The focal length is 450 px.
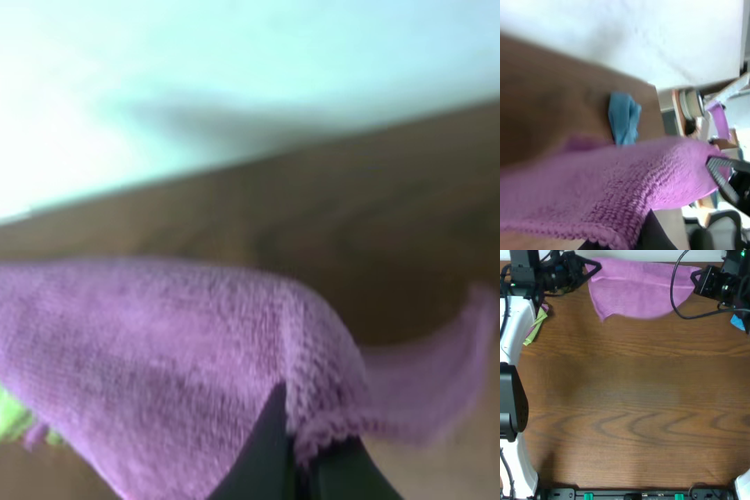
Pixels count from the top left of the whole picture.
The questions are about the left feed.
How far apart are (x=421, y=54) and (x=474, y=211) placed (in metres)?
0.135

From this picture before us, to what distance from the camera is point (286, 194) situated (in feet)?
1.478

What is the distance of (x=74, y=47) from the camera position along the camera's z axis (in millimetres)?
446

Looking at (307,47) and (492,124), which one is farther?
(307,47)

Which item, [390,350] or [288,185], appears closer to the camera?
[390,350]

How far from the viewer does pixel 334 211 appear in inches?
15.97

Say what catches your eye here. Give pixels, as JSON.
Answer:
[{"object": "cloth", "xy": [145, 368]}]

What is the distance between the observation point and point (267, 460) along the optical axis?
0.061m

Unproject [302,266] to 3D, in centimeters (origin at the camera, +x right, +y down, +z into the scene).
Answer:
(4.8, 1.5, 40.9)

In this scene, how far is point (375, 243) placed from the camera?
367 mm

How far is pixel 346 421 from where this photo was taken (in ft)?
0.233

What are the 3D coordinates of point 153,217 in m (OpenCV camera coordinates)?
(-0.120, -0.041, 0.587)

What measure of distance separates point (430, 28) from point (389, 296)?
20.6cm

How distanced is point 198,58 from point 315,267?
0.220 m

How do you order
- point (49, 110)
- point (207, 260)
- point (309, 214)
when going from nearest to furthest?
point (309, 214), point (207, 260), point (49, 110)

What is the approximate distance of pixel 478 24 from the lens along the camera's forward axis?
1.023 ft

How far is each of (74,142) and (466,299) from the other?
1.694ft

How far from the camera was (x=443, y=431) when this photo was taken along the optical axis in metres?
0.288
